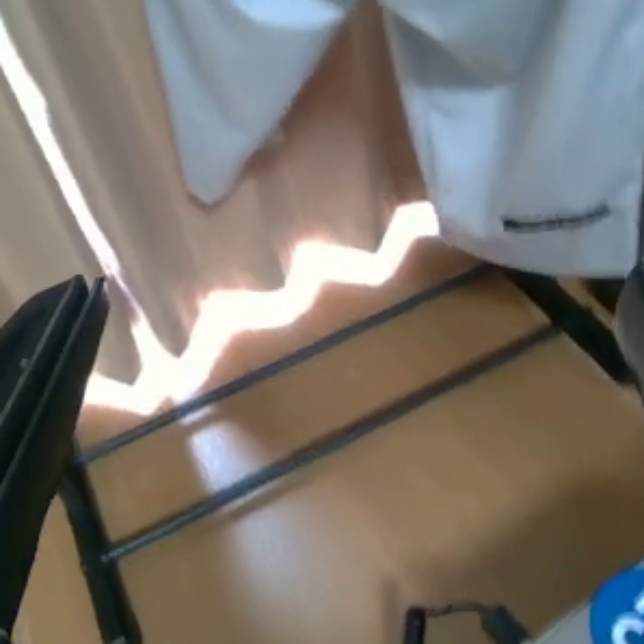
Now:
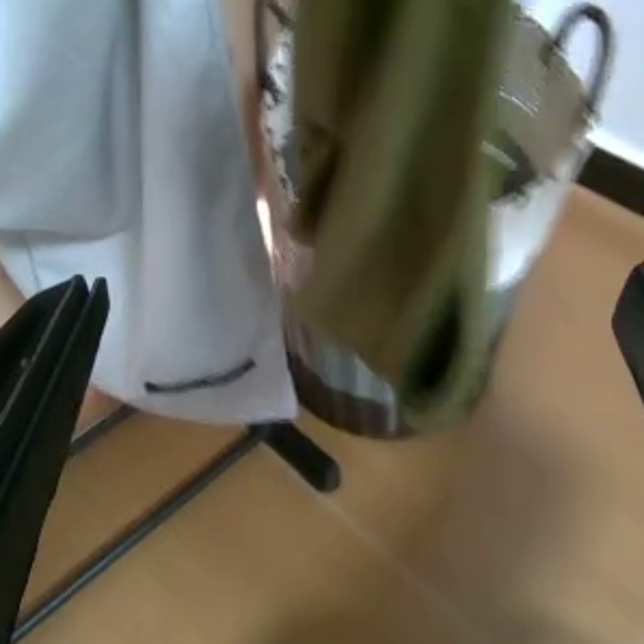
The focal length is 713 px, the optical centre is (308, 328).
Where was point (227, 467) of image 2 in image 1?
[529, 349]
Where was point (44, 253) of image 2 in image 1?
[443, 92]
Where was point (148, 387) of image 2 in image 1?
[505, 224]
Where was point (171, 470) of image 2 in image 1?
[476, 343]
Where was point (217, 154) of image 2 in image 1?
out of view
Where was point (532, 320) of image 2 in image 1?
out of view
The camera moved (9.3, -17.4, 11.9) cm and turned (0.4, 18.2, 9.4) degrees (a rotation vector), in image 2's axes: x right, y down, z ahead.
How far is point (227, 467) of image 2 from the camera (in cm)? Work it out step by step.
In image 1: (529, 349)
Lens distortion: small
Corrected for the turn = (529, 349) rotated by (-0.4, -18.2, -9.4) degrees = (298, 336)
Disparity in y = 336 - 467 = -131 px
Pixels from centre = 336 - 328 = 8 px
Depth = (focal length * move down - pixels from centre * move ahead) / disparity = (713 * (-17.4) - 8 * 11.9) / (-131) = (-12406.2 - 95.2) / (-131) = -12501.4 / (-131) = 95.4 cm
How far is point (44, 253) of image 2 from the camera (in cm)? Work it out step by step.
In image 1: (443, 92)
Lens distortion: small
Corrected for the turn = (443, 92) rotated by (-0.4, -18.2, -9.4) degrees = (175, 98)
Disparity in y = 98 - 253 = -155 px
Pixels from centre = 98 - 328 = -230 px
Depth = (focal length * move down - pixels from centre * move ahead) / disparity = (713 * (-17.4) - (-230) * 11.9) / (-155) = (-12406.2 - (-2737)) / (-155) = -9669.2 / (-155) = 62.4 cm
